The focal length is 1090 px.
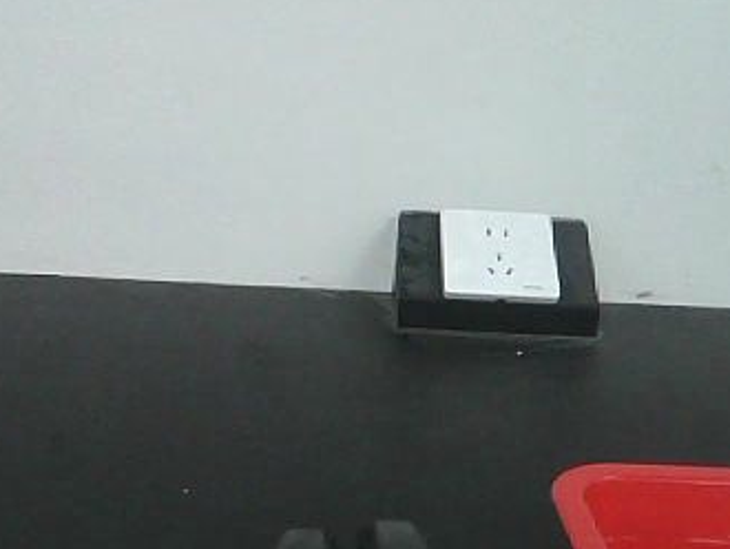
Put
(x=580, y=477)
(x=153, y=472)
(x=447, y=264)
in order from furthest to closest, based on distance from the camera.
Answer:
(x=447, y=264), (x=153, y=472), (x=580, y=477)

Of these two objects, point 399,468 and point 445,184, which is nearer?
point 399,468

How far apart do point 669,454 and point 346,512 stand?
0.203 meters

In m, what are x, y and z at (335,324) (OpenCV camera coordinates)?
(-0.021, 0.037, 0.796)

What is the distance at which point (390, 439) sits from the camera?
2.016 ft

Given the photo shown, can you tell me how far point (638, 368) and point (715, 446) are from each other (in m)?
0.118

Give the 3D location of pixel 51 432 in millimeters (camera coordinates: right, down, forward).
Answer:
(-171, 87, 596)

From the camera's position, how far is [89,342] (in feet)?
2.410

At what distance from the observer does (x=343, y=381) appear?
0.693 m

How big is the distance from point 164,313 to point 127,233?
100mm

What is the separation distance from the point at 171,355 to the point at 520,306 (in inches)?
9.99

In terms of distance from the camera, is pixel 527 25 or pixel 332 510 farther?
pixel 527 25

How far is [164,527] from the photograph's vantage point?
50.5 cm

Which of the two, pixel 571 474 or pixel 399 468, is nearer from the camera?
pixel 571 474

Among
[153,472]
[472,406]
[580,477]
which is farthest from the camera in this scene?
[472,406]

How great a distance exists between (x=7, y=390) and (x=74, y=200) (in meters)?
0.246

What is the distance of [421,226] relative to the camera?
0.841m

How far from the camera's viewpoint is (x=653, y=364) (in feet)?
2.487

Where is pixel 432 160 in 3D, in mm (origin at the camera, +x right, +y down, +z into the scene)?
(52, -87, 855)

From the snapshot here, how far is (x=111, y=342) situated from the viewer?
737 mm

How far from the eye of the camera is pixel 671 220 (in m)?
0.874

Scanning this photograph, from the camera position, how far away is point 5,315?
773mm

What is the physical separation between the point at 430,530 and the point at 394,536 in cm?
41.7
